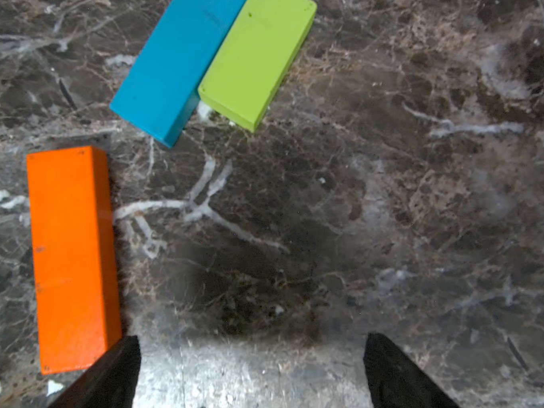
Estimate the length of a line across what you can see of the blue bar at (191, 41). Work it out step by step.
True size ≈ 2.9 cm
Opposite edges: (158, 22), (214, 55)
Apparent size = √((214 − 158)² + (55 − 22)²) = 65 px
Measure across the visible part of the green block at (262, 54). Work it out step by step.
True size ≈ 3.2 cm
Opposite edges: (227, 35), (287, 68)
Apparent size = √((287 − 227)² + (68 − 35)²) = 68 px
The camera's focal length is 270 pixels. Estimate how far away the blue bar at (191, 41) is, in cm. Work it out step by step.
Distance from the camera = focal length × true size / apparent size = 270 × 2.9 / 65 = 12.0 cm
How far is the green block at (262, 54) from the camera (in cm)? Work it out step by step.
Distance from the camera = focal length × true size / apparent size = 270 × 3.2 / 68 = 12.7 cm
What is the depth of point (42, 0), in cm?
13.9
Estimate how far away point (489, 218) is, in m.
0.133
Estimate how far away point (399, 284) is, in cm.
13.1
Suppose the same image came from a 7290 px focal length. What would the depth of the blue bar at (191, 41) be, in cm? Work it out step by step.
Distance from the camera = focal length × true size / apparent size = 7290 × 2.9 / 65 = 325.2 cm
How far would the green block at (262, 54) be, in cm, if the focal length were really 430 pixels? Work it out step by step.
Distance from the camera = focal length × true size / apparent size = 430 × 3.2 / 68 = 20.2 cm
